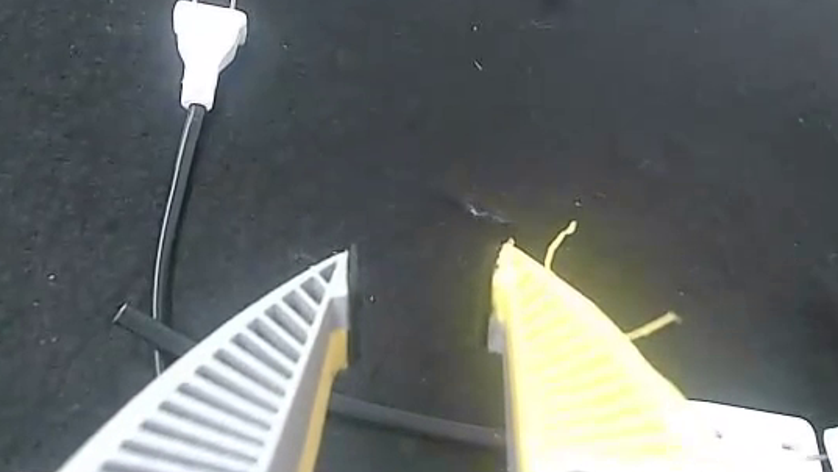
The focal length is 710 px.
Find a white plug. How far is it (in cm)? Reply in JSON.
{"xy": [211, 32], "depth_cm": 23.6}
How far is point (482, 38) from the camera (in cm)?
28.2
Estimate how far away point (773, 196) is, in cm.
26.8
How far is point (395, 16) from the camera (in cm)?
27.7
